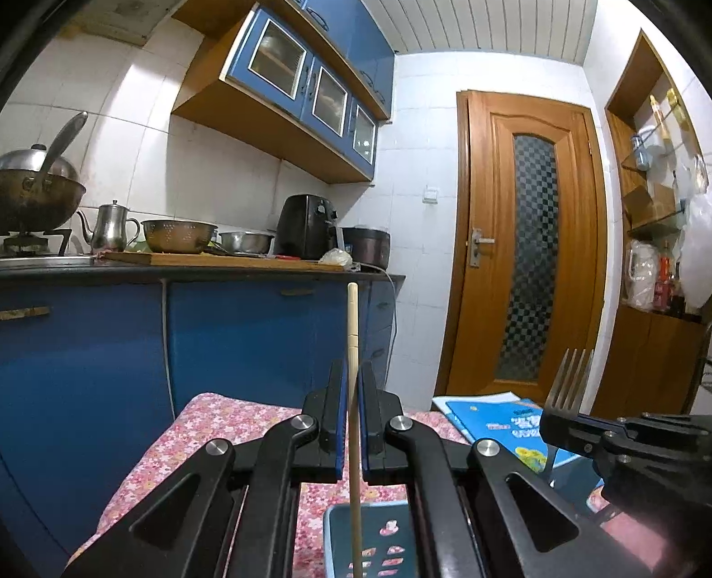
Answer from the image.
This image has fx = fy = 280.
From the viewpoint of this photo, the point at x=203, y=365 is four hundred fifty-nine millimetres away.
For the point at x=311, y=494 versus the point at x=434, y=277, the deeper object is the point at x=434, y=277.
The point at x=548, y=214 sits one thousand one hundred twenty-seven millimetres from the camera.
Measured from the camera, the point at x=340, y=133 is one thousand one hundred thirty-eight millimetres away.
The point at x=359, y=370 and the point at x=396, y=242 are one thousand four hundred fifty-one millimetres apart.
The point at x=434, y=277 lies at a distance from the point at x=311, y=494 of about one thousand three hundred thirty-five millimetres.
The distance from the camera to the point at x=396, y=242 comes out to one thousand five hundred eighteen millimetres.
